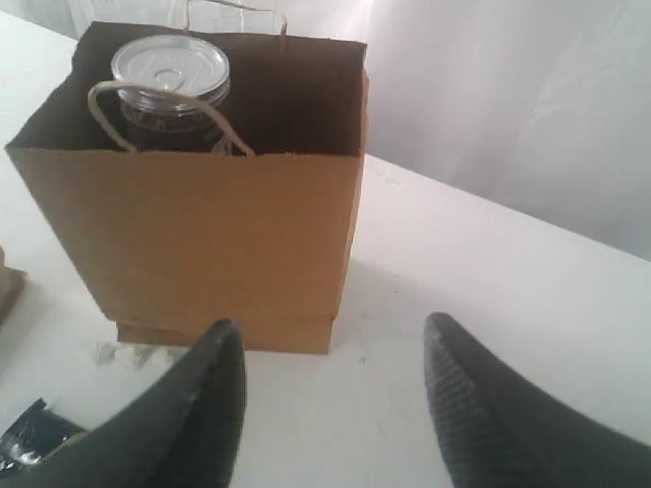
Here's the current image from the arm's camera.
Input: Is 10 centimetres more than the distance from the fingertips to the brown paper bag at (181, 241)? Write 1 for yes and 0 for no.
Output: 0
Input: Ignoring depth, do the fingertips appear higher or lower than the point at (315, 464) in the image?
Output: higher
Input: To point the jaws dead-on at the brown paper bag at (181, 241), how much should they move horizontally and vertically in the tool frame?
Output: left by 10.1 centimetres, down by 6.5 centimetres
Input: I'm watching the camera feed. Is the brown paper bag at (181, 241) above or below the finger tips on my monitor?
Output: above
